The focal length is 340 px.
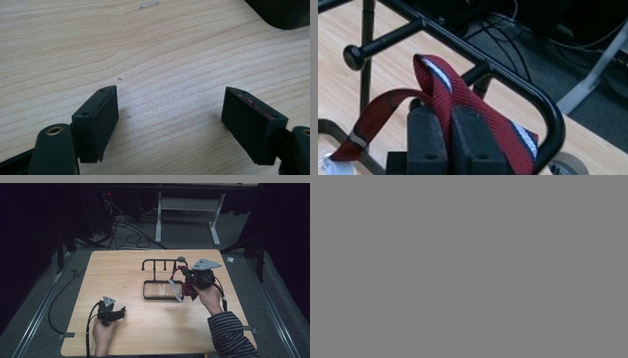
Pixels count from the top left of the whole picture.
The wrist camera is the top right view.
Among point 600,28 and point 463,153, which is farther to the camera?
point 600,28

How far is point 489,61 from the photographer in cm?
17.1

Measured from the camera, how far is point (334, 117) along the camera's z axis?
354mm

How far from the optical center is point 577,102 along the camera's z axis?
5.243ft

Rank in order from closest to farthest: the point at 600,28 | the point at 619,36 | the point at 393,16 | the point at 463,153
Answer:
the point at 463,153
the point at 393,16
the point at 619,36
the point at 600,28

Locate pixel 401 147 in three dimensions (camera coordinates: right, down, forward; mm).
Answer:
(-76, 64, 350)

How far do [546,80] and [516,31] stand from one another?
382mm

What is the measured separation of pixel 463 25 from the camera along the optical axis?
176.2 centimetres

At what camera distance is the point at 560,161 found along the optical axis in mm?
408

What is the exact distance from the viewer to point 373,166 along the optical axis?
0.985 ft

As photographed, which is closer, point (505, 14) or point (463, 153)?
point (463, 153)

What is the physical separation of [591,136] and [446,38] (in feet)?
1.09

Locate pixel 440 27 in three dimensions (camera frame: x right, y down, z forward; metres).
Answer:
(-0.018, -0.032, 0.185)

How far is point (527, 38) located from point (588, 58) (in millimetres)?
321

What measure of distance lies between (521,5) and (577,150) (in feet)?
4.85

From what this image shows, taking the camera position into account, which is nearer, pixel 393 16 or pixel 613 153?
pixel 613 153

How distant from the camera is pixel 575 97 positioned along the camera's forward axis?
63.51 inches

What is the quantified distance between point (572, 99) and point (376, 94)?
1321 millimetres

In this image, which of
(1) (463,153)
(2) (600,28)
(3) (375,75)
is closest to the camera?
(1) (463,153)

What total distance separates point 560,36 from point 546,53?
143mm

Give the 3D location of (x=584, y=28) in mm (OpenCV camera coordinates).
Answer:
(548, -286, 1853)

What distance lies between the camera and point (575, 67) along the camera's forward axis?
183.1 cm

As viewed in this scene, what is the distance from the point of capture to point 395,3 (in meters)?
0.19
